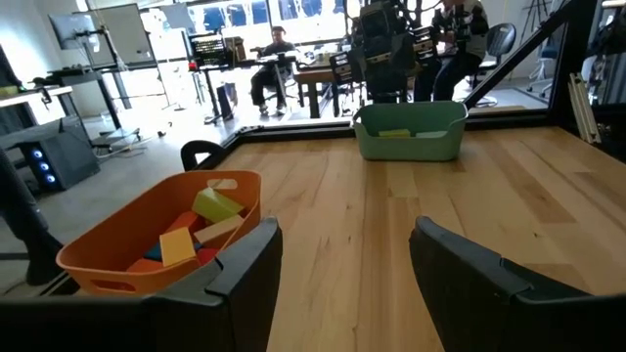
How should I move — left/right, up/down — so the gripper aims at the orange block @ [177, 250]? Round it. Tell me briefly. 0.14 meters left and 0.11 meters down should do it.
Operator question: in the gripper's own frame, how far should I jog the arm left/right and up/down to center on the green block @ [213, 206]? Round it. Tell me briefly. It's 0.14 meters left and 0.11 meters down.
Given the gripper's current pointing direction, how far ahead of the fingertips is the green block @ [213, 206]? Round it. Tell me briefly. About 0.26 meters along the axis.
